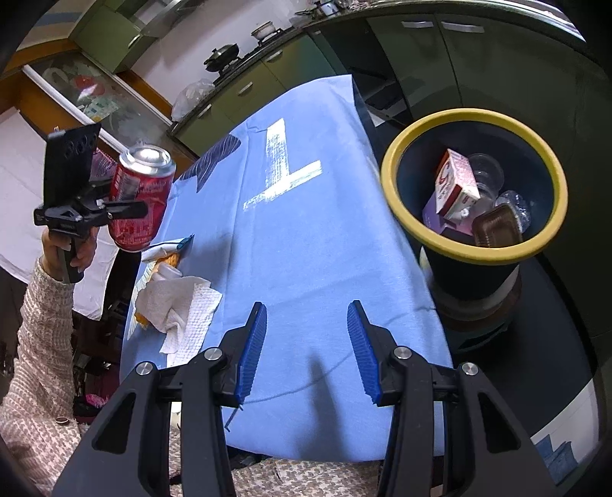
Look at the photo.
please estimate depth for the spot at [326, 61] about 51.1 in
So how far away from us is the spot at [436, 251] in this picture? about 7.5 in
what depth is the spot at [381, 190] at about 8.0 in
The spot at [220, 356] — depth? about 2.9 in
